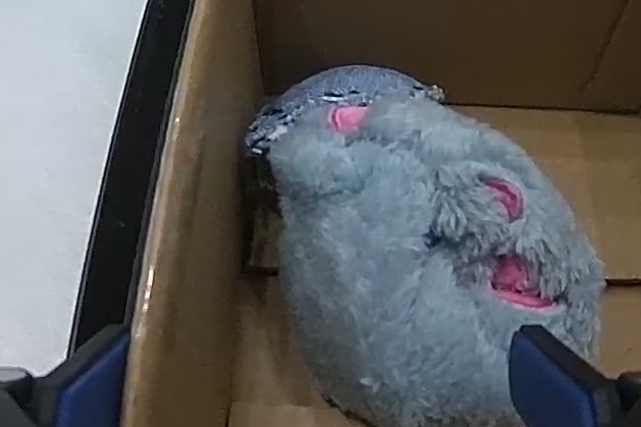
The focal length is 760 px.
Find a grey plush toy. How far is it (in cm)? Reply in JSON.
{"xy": [424, 239], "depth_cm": 16.8}
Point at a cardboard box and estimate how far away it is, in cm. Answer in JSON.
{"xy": [622, 41], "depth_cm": 22.3}
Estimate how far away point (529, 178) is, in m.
0.175
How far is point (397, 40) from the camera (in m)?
0.230
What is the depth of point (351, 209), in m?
0.171
